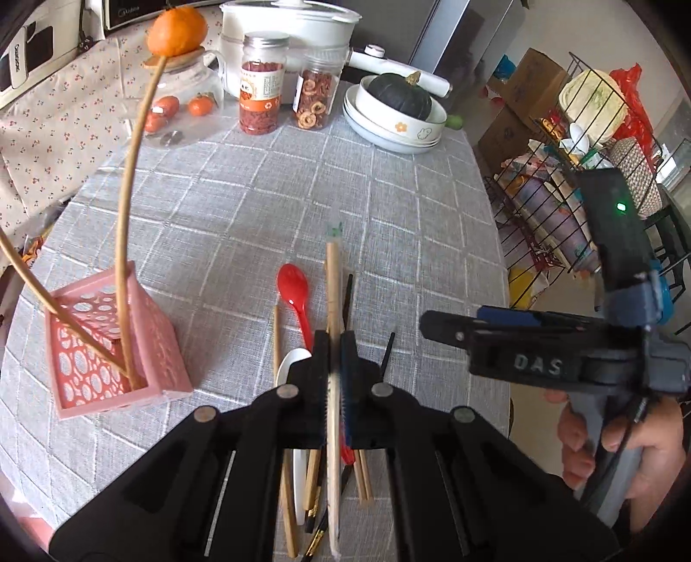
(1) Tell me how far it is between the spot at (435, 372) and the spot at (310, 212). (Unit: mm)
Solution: 214 mm
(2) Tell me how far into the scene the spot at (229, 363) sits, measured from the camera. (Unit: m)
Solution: 0.198 m
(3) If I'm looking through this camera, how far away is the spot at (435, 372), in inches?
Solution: 9.3 in
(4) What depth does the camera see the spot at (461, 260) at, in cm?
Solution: 31.0 cm
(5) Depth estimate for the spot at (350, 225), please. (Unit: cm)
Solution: 29.1 cm
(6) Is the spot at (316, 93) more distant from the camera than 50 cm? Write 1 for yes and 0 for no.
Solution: 0
